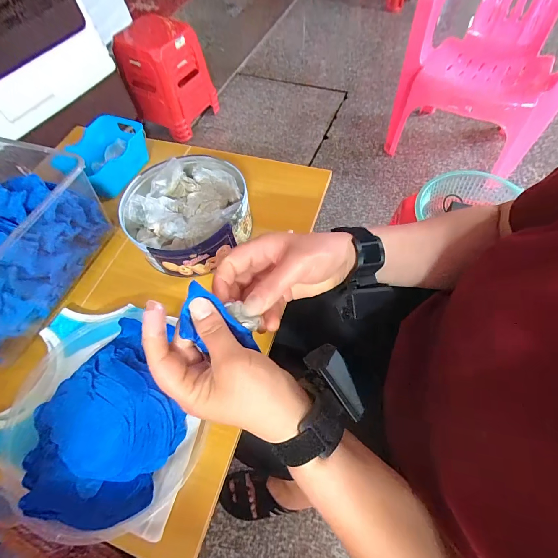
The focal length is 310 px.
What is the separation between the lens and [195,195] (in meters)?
0.503

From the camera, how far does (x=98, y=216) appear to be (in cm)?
48.6

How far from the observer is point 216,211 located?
48.3cm

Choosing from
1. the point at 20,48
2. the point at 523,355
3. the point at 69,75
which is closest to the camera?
the point at 523,355

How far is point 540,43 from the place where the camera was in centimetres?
97.1

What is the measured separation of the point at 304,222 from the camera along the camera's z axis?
53.3 cm

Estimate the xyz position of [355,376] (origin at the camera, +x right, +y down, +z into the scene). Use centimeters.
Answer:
(12.0, 15.2, 48.6)

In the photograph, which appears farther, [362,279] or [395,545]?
[362,279]

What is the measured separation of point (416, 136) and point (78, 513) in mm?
1438

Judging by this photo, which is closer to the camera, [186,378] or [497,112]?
[186,378]

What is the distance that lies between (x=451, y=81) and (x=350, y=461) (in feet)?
3.777

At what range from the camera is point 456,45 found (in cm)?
100.0

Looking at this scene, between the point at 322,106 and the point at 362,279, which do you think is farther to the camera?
the point at 322,106

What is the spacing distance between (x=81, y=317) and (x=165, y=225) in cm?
18.1

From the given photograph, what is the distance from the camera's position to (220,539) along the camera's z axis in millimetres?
697

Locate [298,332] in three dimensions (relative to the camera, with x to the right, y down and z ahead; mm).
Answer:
(31, 86, 498)

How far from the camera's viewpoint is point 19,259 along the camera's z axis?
1.304ft

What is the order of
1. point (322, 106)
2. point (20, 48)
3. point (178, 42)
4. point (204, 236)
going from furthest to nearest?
point (322, 106) → point (178, 42) → point (20, 48) → point (204, 236)

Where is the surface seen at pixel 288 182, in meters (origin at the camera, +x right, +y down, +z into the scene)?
(0.016, -0.173, 0.559)

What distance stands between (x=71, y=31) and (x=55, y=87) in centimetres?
16.3

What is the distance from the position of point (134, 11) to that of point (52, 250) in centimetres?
228.7

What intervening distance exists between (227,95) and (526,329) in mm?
1561

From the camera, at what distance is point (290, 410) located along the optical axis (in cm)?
23.7
